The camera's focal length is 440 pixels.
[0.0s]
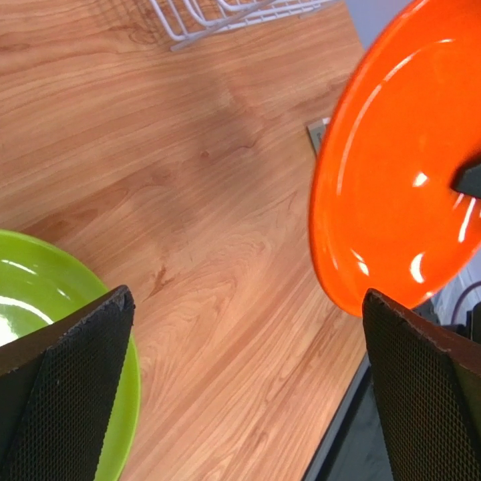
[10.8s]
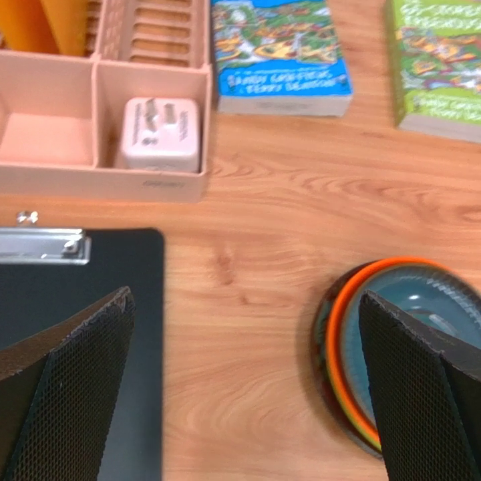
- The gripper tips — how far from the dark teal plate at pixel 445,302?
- ~25.5 cm
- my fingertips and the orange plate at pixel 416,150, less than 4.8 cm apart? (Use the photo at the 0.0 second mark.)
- Nope
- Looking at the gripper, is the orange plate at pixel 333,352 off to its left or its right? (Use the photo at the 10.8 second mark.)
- Right
